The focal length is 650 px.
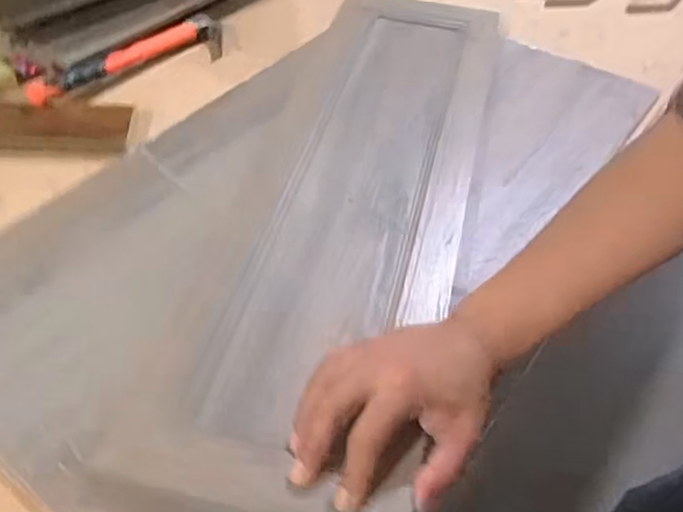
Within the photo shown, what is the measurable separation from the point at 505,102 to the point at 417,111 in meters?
0.103

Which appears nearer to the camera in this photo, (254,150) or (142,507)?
(142,507)

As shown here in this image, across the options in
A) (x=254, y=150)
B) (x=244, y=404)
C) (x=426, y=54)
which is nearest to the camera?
(x=244, y=404)

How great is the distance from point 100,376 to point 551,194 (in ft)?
1.378

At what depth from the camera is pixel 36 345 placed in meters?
0.455

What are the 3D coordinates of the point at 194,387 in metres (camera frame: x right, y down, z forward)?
(-0.100, 0.090, 0.441)

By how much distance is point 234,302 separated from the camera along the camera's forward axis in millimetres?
498

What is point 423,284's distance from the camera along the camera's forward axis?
1.672 feet

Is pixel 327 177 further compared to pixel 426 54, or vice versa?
pixel 426 54

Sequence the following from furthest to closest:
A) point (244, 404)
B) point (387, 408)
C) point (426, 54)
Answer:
point (426, 54)
point (244, 404)
point (387, 408)

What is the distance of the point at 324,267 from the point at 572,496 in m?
0.915

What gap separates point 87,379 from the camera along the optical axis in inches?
17.20

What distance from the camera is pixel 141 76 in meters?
0.695

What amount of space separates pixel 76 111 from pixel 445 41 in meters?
0.431

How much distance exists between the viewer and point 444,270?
20.51 inches

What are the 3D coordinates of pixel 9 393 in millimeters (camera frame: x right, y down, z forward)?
(-223, 92, 427)

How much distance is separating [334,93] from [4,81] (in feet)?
1.131

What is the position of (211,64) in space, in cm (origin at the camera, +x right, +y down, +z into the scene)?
(-14.9, -21.9, 74.2)

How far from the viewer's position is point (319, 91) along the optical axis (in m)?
0.696

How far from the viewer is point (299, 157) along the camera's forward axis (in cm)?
62.9

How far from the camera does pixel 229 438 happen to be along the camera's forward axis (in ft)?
1.357

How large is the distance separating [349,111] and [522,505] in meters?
0.851

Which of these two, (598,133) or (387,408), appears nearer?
(387,408)
